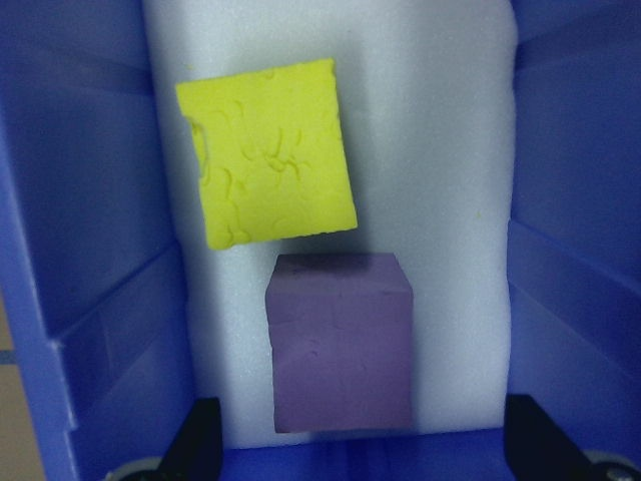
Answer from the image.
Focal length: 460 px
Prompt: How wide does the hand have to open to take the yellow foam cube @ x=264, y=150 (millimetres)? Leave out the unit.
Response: 56

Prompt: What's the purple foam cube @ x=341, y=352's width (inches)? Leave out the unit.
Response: 2.3

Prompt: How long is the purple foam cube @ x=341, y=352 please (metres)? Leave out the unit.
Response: 0.082

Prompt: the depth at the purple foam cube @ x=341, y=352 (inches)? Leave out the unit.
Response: 7.4

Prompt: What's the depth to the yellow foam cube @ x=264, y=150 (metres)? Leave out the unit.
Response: 0.174

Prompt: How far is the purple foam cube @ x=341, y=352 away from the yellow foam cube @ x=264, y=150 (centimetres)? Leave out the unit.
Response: 8.6

